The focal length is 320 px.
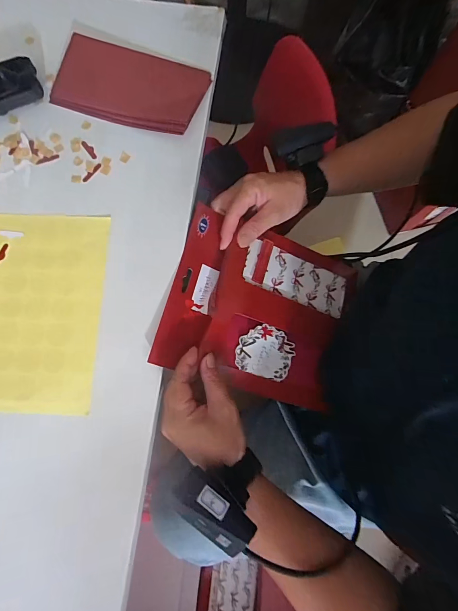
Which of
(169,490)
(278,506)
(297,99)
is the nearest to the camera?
(278,506)

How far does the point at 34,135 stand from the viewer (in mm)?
381

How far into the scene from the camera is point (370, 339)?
0.388 meters

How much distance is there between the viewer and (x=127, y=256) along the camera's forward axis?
35.6cm

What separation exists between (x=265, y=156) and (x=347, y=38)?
12.60 inches

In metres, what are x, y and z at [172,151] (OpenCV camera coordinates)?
(-0.065, -0.178, 0.366)

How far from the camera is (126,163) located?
37.5 centimetres

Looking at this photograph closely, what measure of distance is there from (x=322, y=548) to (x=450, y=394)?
0.634 feet

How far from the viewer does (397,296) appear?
405 millimetres

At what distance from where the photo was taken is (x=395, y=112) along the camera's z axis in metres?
0.766

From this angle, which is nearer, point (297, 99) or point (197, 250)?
point (197, 250)

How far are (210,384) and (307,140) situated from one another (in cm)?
54.8

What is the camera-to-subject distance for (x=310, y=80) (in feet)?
1.739

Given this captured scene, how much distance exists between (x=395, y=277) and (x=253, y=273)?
0.631ft

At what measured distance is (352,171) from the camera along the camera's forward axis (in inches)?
15.10

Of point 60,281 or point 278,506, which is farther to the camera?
point 60,281

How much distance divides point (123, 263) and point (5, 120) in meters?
0.236

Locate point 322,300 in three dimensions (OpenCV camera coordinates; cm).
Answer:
(12.1, -0.6, 40.9)

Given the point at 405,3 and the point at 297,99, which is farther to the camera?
the point at 405,3

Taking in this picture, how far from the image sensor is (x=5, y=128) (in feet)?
1.256

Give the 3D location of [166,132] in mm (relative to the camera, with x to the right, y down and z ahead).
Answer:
(-74, -203, 372)

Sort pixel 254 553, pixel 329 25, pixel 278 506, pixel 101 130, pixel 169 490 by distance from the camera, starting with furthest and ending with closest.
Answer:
pixel 329 25, pixel 169 490, pixel 101 130, pixel 278 506, pixel 254 553

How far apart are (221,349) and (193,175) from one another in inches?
7.78
